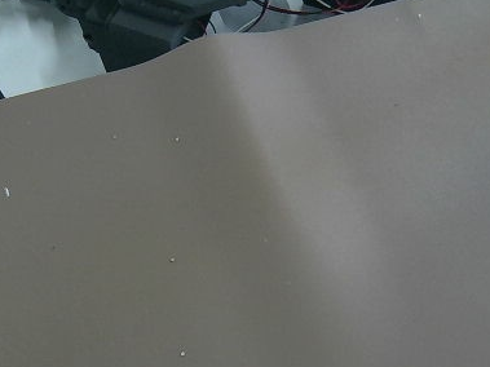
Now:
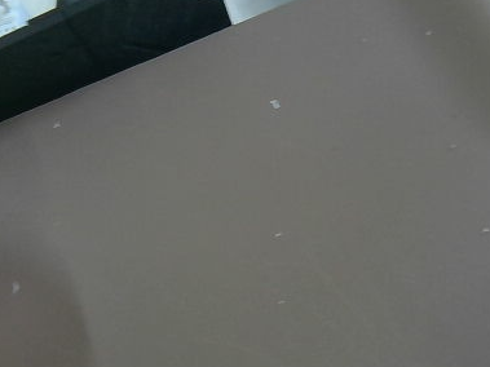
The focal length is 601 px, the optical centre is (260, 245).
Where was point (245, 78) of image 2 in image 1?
out of view
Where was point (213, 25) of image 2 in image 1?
out of view
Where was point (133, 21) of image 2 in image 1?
out of view
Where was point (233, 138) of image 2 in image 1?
out of view
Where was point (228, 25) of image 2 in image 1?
out of view
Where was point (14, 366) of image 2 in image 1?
out of view
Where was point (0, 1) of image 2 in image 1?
out of view
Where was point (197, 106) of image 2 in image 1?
out of view
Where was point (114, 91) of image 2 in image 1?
out of view
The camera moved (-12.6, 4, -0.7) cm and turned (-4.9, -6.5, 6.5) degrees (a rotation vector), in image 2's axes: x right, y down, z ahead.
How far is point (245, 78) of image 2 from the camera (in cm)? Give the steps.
Same point in image 1: out of view, so can't triangulate
Depth ≈ 41.8 cm
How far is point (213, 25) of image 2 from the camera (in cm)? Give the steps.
Same point in image 1: out of view, so can't triangulate
Depth ≈ 42.9 cm
